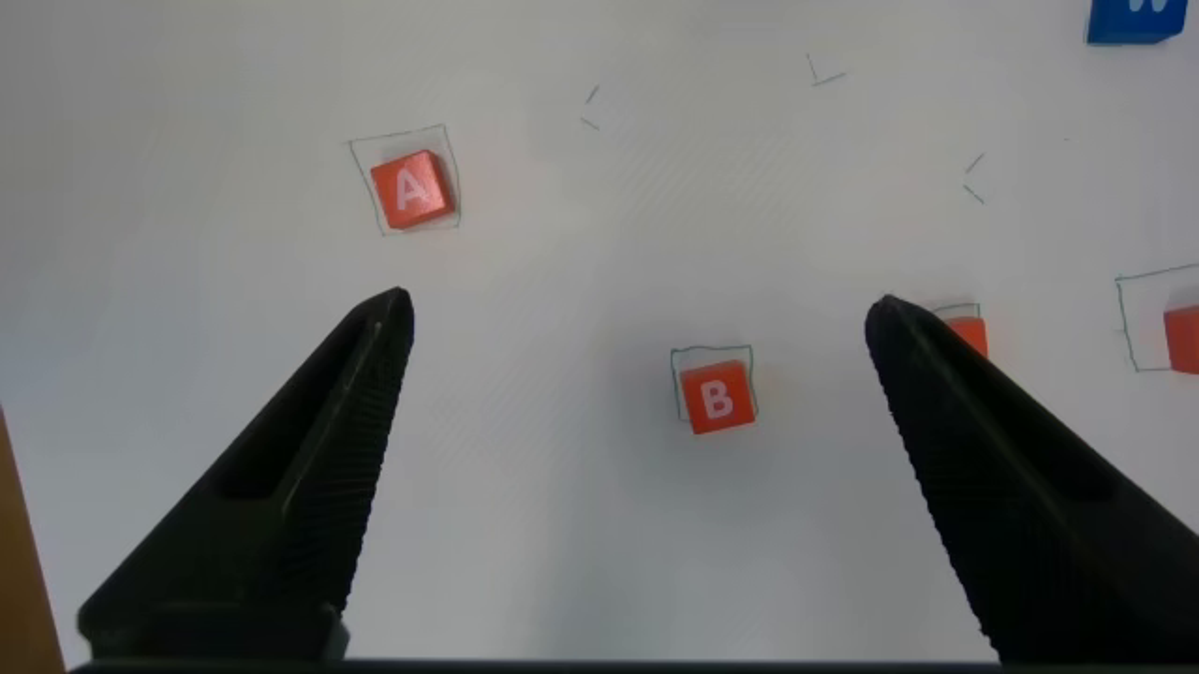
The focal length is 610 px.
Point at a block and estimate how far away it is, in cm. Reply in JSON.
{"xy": [718, 395], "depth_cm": 28.8}
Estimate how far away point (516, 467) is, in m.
0.311
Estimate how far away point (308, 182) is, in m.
0.302
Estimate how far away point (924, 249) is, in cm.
28.9
